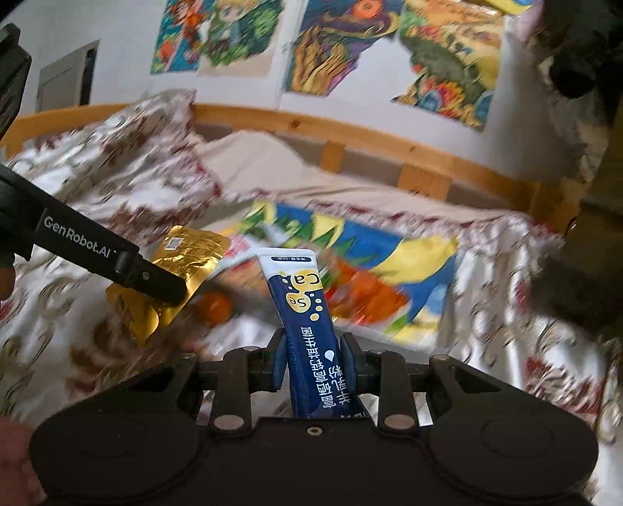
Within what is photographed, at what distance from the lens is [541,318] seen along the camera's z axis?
27.2 cm

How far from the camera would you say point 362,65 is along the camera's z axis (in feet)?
1.925

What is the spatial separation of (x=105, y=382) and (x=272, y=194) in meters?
0.434

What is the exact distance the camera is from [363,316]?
24.0 centimetres

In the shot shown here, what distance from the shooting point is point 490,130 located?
55.3 centimetres

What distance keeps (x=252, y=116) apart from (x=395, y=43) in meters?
0.411

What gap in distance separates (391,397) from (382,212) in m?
0.491

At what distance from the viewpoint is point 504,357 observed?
237 millimetres

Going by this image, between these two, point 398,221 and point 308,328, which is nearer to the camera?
point 308,328

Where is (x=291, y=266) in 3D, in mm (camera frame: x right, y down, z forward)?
(-15, -2, 179)

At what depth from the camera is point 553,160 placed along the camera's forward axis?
0.509 meters

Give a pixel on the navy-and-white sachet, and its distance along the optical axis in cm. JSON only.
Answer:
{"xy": [308, 311], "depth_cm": 15.4}

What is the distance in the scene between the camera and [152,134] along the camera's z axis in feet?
1.799

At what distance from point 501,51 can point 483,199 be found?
0.399 m

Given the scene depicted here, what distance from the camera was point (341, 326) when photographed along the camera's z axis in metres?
0.236

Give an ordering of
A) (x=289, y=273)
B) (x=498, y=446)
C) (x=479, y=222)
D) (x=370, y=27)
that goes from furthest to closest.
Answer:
(x=370, y=27) → (x=479, y=222) → (x=289, y=273) → (x=498, y=446)

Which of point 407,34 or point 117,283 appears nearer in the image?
point 117,283

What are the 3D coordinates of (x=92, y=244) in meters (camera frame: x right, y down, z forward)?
(-0.091, -0.010, 0.093)
